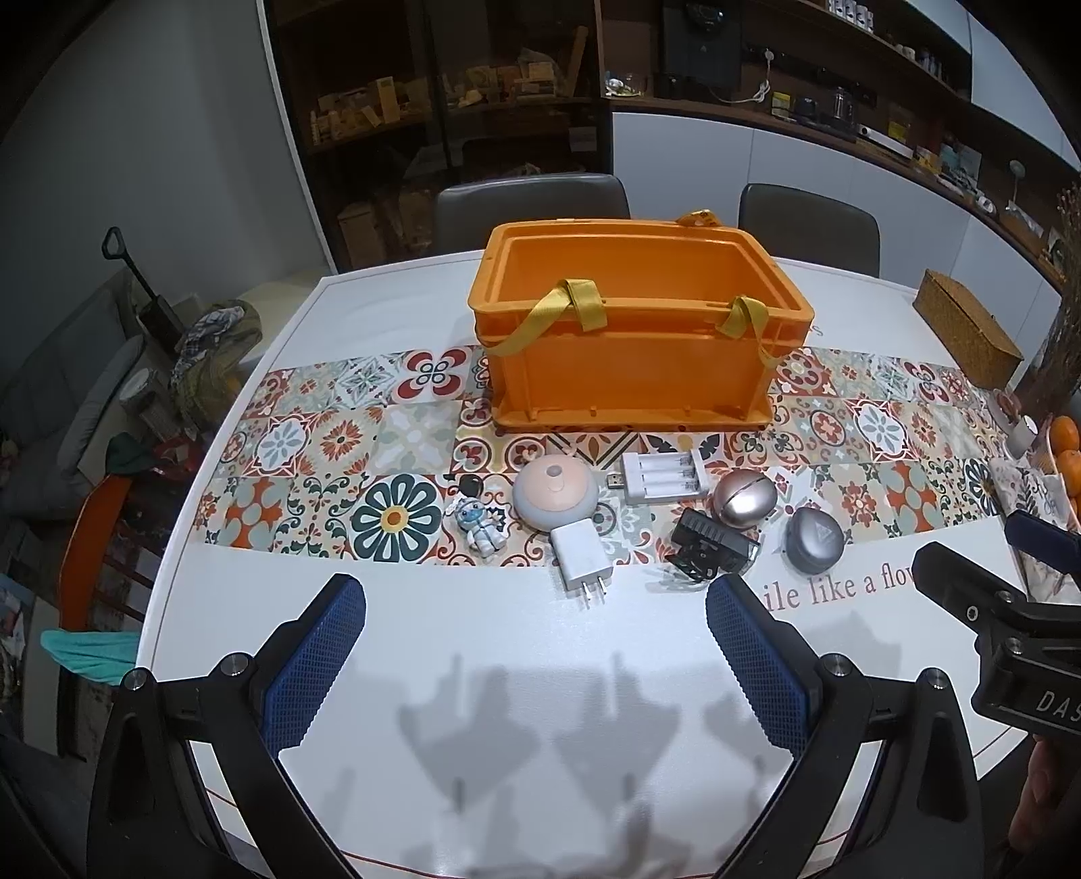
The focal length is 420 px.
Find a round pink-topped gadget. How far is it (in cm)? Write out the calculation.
Location: (557, 489)
Edge pixels: (514, 505), (594, 476)
Apparent size = √((594 − 514)² + (505 − 476)²) = 85 px
True size ≈ 7.0 cm
Depth = focal length × true size / apparent size = 420 × 7.0 / 85 = 34.6 cm
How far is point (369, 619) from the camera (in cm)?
30.9
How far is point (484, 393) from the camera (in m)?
0.456
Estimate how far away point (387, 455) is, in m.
0.413
